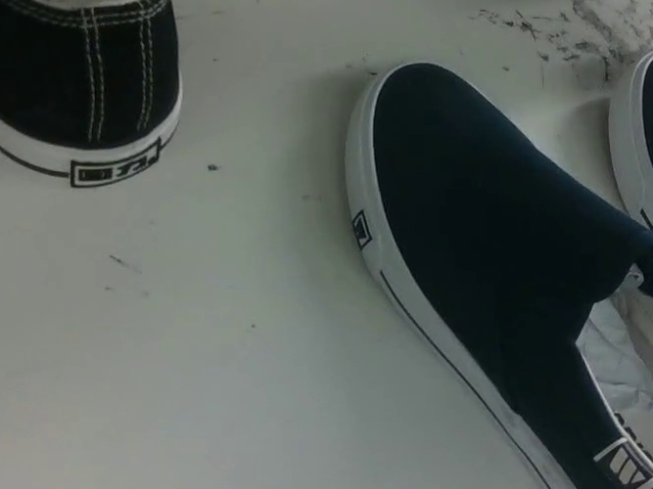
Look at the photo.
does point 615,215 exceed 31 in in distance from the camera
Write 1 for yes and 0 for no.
0

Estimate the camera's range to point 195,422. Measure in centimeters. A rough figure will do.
Roughly 36 cm.

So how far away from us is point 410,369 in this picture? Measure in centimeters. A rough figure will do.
Around 39 cm.

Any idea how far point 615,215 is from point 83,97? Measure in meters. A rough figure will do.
That's roughly 0.20 m.

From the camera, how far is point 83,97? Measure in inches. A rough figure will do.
I'd say 11 in.

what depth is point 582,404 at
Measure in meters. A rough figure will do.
I'd estimate 0.33 m.

